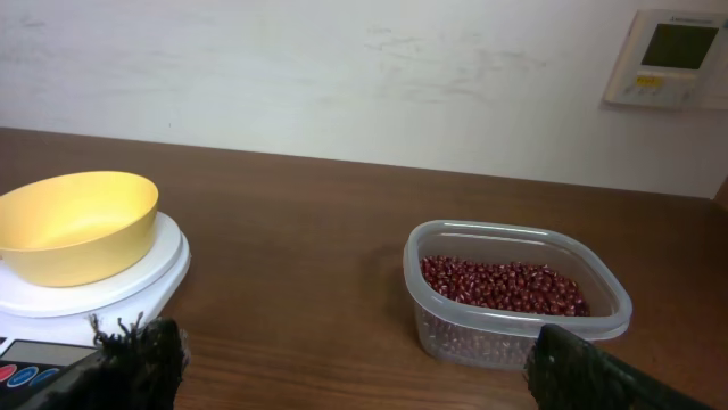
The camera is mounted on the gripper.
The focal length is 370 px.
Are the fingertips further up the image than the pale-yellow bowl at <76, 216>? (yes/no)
no

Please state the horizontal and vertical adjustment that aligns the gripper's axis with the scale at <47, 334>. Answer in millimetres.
left: 223 mm; down: 120 mm

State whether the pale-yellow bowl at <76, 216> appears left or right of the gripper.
left

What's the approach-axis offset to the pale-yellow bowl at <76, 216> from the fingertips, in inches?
8.9 in

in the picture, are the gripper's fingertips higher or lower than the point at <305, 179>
lower

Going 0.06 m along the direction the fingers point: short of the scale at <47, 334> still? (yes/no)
yes

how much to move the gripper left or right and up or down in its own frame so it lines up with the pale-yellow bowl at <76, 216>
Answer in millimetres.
left: 262 mm; down: 79 mm

